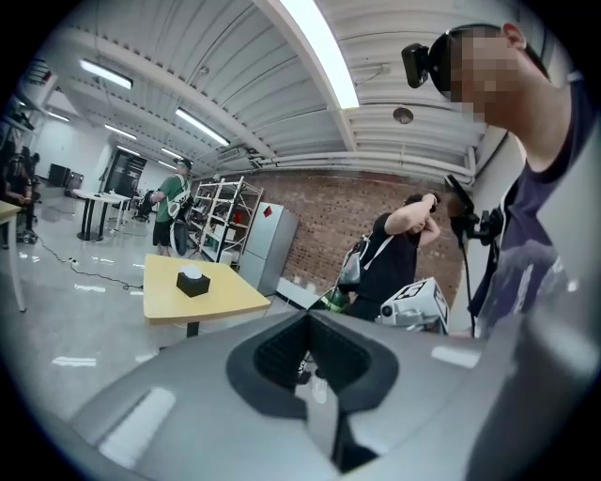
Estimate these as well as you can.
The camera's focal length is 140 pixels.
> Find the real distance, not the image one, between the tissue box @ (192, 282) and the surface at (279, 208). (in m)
1.72 meters
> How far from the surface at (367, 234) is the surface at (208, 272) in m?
1.98 meters
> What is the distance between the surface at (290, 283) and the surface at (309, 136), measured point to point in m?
2.68 meters
